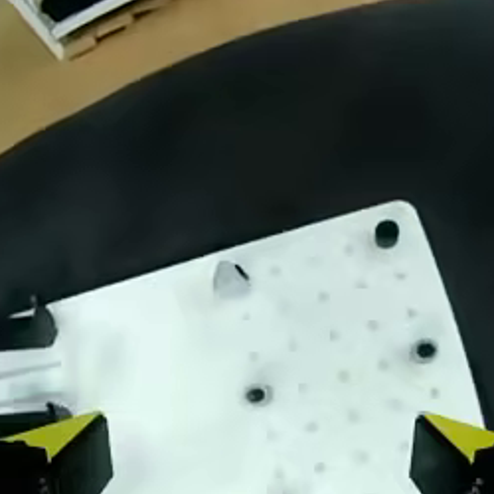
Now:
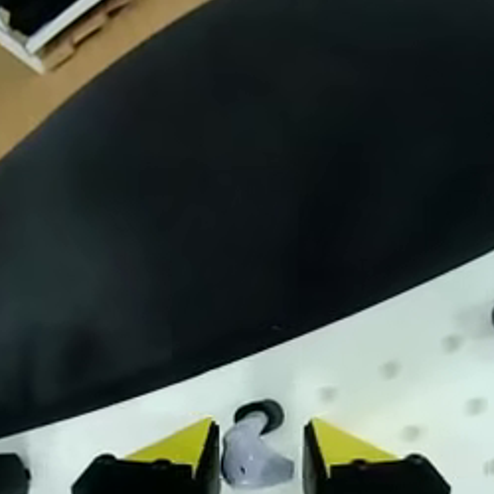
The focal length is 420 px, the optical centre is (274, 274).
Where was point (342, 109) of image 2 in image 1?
[310, 121]
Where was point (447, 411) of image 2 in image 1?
[344, 288]
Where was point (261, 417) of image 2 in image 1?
[239, 275]
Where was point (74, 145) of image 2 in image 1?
[130, 117]
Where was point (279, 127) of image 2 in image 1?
[271, 126]
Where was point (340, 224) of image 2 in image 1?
[297, 183]
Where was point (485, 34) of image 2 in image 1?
[411, 85]
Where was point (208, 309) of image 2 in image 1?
[210, 223]
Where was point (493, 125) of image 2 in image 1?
[399, 139]
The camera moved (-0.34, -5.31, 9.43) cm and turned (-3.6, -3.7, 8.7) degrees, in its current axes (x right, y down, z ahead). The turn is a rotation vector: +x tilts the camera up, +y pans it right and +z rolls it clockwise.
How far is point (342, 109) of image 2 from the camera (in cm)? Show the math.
Match in image 1: (310, 121)
Lens distortion: too large to triangulate
Estimated depth ≈ 15.0 cm
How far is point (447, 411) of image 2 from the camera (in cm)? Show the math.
Match in image 1: (344, 288)
Lens distortion: too large to triangulate
Estimated depth ≈ 11.1 cm
